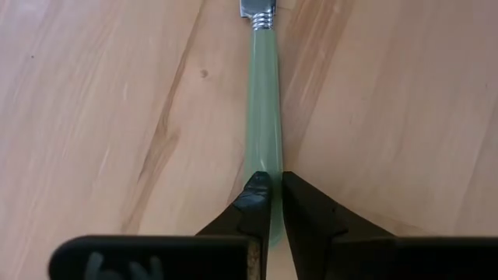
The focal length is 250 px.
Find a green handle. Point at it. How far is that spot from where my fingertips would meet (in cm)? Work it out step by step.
Where the fingertips would meet: at (274, 186), depth ~ 11.0 cm
Green handle: at (263, 128), depth ~ 9.8 cm
Forward = object depth - fingertip depth = 9.8 - 11.0 = -1.2 cm
Right of the fingertips ~ -0.5 cm
Down from the fingertips ~ -2.4 cm
Total distance = sqrt(forward**2 + right**2 + down**2) = sqrt((-1.2)**2 + (-0.5)**2 + (-2.4)**2) = 2.7 cm
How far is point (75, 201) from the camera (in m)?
0.118
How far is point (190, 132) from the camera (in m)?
0.106
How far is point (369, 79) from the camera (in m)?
0.094
